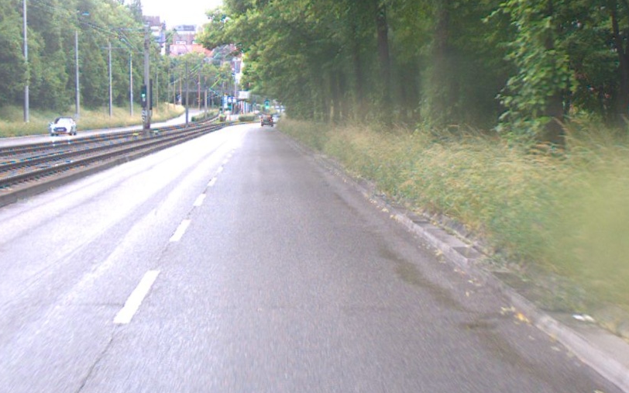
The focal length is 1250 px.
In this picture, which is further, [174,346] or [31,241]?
[31,241]

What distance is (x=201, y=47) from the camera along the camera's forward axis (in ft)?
174

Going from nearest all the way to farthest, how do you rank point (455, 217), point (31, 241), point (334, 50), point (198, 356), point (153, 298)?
point (198, 356)
point (153, 298)
point (31, 241)
point (455, 217)
point (334, 50)

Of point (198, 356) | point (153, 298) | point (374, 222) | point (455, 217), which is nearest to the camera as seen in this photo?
point (198, 356)

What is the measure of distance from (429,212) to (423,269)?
210 inches

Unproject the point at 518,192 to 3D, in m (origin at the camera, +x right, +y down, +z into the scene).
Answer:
(2.06, -0.04, 12.70)

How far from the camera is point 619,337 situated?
325 inches

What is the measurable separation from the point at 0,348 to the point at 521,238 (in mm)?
4814

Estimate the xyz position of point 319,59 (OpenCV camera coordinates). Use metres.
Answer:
(0.21, -5.52, 52.62)

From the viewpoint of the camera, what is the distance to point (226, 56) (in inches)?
2088

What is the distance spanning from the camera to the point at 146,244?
1459 centimetres

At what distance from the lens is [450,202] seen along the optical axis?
624 inches

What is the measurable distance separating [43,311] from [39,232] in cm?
645

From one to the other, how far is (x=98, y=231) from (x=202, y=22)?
3745cm

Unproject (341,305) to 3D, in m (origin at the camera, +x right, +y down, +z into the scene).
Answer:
(0.22, 0.84, 10.25)

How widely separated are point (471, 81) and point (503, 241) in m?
44.8

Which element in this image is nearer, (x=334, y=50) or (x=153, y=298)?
(x=153, y=298)

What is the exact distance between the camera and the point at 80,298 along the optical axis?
10.4m

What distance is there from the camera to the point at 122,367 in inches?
303

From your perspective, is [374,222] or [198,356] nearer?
[198,356]

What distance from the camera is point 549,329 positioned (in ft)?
30.1

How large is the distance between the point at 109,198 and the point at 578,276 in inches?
544

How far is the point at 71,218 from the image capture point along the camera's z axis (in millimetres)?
18051
